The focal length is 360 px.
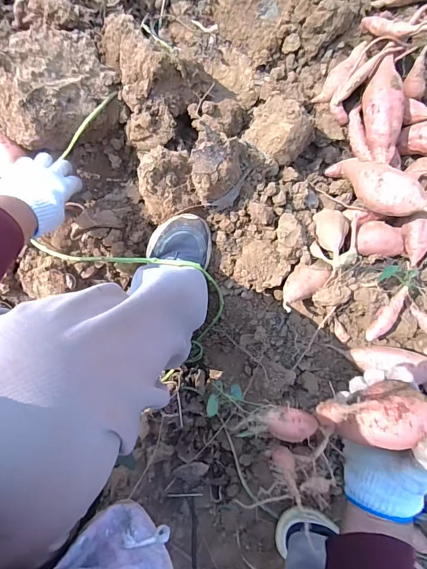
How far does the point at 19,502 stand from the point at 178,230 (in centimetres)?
41.5

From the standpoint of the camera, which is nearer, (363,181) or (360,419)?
(360,419)

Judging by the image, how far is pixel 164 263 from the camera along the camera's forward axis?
0.558 metres

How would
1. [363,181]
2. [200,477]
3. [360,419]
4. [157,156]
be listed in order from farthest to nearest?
1. [200,477]
2. [363,181]
3. [157,156]
4. [360,419]

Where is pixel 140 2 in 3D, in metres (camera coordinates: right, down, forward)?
(-0.143, -0.552, 0.661)

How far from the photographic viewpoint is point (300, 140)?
56.7 centimetres

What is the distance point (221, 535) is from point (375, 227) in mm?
609

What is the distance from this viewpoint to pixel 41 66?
1.621ft

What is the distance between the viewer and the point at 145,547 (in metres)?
0.307

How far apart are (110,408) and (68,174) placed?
1.329 feet

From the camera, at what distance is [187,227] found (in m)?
0.552

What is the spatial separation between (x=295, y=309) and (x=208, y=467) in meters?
0.333

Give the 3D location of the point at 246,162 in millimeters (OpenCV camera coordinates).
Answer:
(51, -191, 545)

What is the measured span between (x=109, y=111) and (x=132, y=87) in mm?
54

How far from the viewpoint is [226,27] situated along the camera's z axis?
0.677m

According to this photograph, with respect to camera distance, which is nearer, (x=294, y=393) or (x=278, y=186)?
(x=278, y=186)

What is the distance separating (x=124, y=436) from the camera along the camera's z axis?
0.942 ft

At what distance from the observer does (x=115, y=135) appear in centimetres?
60.9

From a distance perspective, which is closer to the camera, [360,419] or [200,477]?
[360,419]

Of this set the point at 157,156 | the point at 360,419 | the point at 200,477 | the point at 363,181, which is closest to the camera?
the point at 360,419

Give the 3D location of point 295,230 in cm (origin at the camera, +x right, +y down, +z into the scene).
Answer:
(12.6, -8.6, 55.5)

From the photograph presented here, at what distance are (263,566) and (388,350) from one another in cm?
45.2

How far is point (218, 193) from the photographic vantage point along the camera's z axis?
0.524 m
